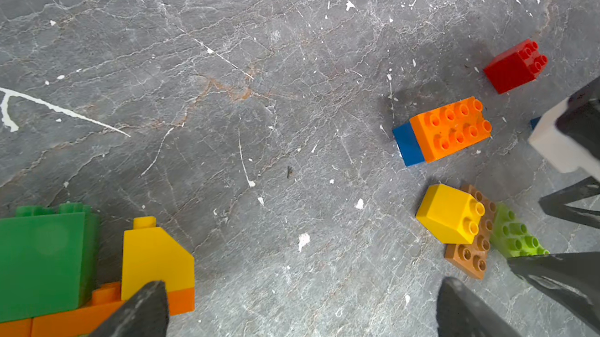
(1) Before I pick it up, is the red cube seen at (517, 66) wider than 1.4 centimetres?
Solution: yep
(2) Looking at this photo, what's the depth of the green brick seen at (43, 266)?
Solution: roughly 12.9 centimetres
(3) need distance the green brick seen at (43, 266) to the red cube seen at (517, 66)
Solution: roughly 38.1 centimetres
(4) When you look at this picture and think about how far things are from the camera, which would you say is nearer, the red cube seen at (517, 66) or the blue block seen at (408, 154)?
Solution: the blue block
